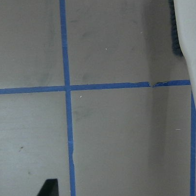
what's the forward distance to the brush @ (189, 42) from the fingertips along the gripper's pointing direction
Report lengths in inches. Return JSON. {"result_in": 9}
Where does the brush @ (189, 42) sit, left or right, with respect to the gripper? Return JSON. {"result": "right"}
